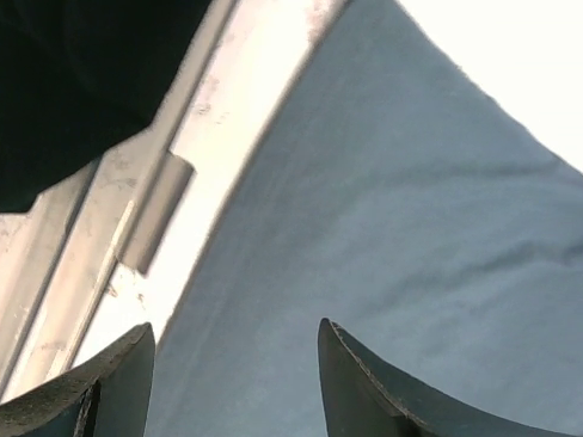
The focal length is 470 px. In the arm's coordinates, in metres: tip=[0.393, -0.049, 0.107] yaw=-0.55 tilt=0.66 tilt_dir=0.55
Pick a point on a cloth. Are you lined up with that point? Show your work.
Cloth: pixel (2, 88)
Going straight down, the gripper lands at: (171, 260)
Offset right in the picture ~ -0.061 m
Offset up in the picture ~ 0.075 m
Picture right, in the arm's axes = (cos(yaw), sin(yaw)) = (cos(-0.55), sin(-0.55)) = (0.853, -0.523)
Picture up, in the arm's axes = (-sin(yaw), cos(yaw)) = (0.523, 0.853)
Move = offset right * picture right + offset up * picture up = -0.061 * (0.853, -0.523) + 0.075 * (0.523, 0.853) = (-0.013, 0.096) m
Goal = tip + move = (0.393, -0.049) + (-0.013, 0.096) = (0.380, 0.047) m
Distance to move = sqrt((-0.013)**2 + 0.096**2) = 0.097 m
Lined up (within 0.02 m)? 0.097 >= 0.02, so no
